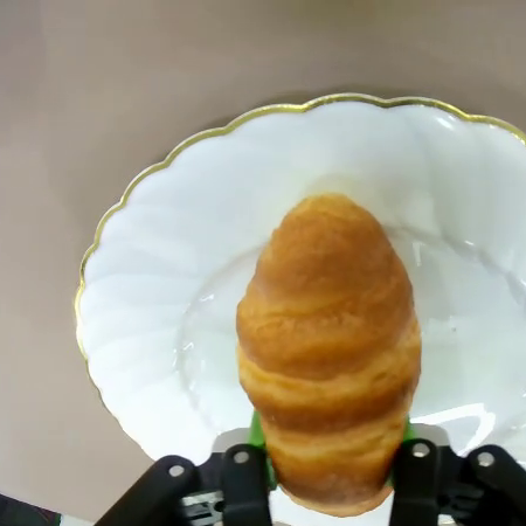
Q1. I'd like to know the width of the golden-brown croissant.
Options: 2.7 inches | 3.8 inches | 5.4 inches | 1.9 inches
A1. 1.9 inches

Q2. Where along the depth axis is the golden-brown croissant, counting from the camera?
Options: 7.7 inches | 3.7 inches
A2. 3.7 inches

